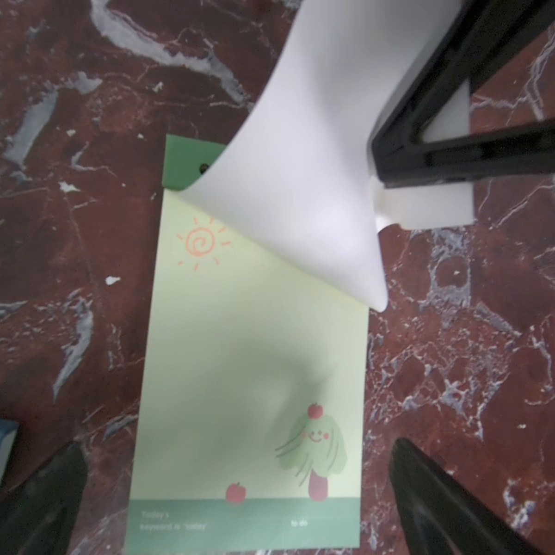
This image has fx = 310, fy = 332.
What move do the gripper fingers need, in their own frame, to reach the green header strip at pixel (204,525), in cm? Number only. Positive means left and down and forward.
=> 1.1, 3.6, -0.1
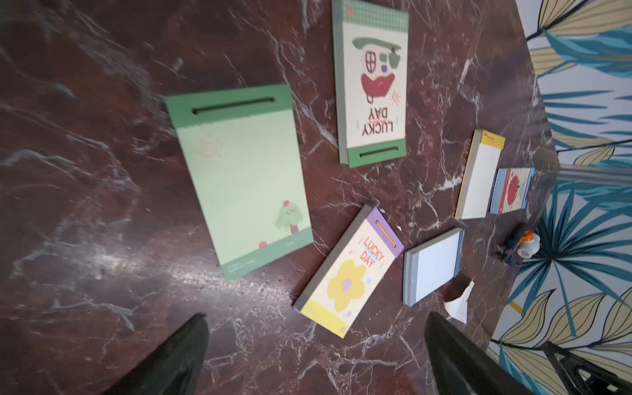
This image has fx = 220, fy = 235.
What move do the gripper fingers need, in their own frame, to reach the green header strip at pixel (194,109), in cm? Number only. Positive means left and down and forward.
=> 8.3, -7.0, 9.9
